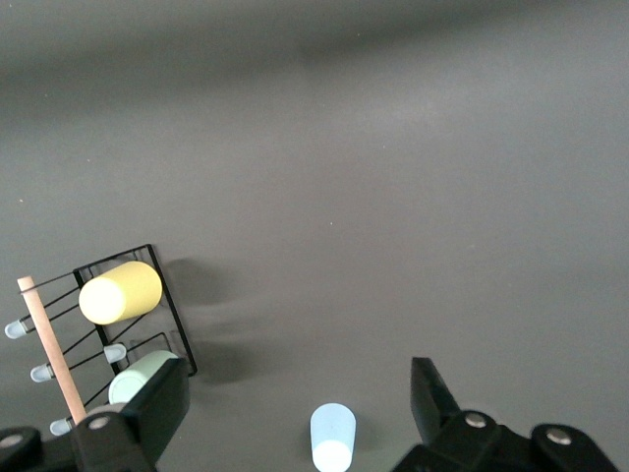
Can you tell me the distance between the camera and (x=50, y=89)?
0.569m

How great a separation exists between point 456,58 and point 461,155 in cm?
13.7

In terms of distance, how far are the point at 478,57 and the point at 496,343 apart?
435 mm

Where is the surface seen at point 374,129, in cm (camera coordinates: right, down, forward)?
(8.5, -15.9, 55.9)

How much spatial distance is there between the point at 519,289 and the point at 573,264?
0.089m

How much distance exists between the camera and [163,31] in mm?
549

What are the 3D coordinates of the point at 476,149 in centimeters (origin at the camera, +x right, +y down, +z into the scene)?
(23.4, -12.9, 55.8)

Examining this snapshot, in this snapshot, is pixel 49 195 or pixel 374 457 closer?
pixel 49 195

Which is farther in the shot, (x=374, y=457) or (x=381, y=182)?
(x=374, y=457)

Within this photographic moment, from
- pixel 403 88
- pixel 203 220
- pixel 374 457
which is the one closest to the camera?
pixel 403 88

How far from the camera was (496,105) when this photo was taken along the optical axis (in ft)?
1.795

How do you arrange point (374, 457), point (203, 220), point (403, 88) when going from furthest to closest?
point (374, 457) → point (203, 220) → point (403, 88)

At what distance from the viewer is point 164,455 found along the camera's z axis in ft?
2.163

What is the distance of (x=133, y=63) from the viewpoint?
55.8 centimetres

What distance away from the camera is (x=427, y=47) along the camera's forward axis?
1.766 feet

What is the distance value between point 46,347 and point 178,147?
0.315 meters

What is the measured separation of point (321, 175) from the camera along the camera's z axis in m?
0.573

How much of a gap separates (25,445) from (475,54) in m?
0.619

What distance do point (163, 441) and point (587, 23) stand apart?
0.690 meters

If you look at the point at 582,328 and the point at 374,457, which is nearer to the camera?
the point at 582,328

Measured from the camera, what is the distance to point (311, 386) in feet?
2.059

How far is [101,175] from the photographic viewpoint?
1.924ft

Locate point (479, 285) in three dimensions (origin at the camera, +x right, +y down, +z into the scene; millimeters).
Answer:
(252, 75, 590)
